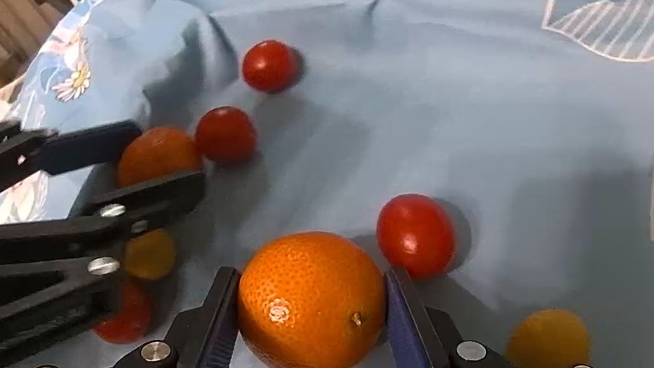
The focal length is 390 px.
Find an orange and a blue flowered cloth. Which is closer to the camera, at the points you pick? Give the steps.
Orange: at (310, 292), depth ≈ 9.8 cm
Blue flowered cloth: at (555, 44), depth ≈ 14.3 cm
Comparison: 9.8 < 14.3
Closer to the camera: orange
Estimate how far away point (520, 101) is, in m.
0.149
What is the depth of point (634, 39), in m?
0.123
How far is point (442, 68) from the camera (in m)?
0.171
